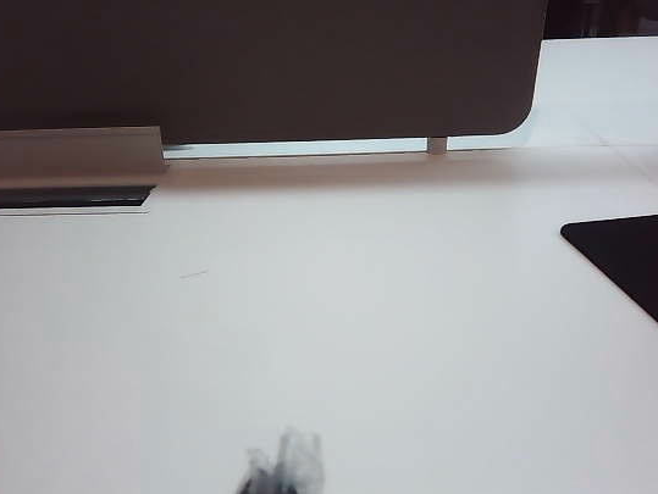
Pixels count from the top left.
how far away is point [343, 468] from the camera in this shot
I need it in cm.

About 27.7 cm

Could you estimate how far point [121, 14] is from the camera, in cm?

About 60.5 cm

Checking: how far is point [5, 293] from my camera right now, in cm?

About 43.6 cm

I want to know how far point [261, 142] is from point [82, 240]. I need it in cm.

About 25.0 cm

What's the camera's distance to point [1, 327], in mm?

About 396 mm

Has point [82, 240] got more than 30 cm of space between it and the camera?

Yes

